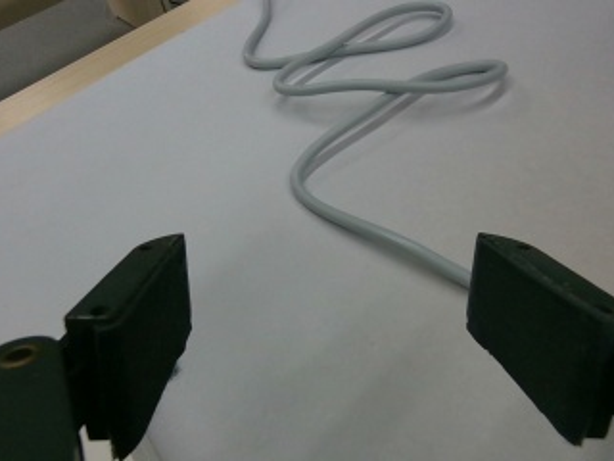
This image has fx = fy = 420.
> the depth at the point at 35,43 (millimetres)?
around 1563 mm
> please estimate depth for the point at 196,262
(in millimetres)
around 228 mm
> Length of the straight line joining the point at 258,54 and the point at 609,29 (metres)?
around 0.266 m
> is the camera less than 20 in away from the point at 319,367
yes
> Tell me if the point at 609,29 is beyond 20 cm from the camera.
yes
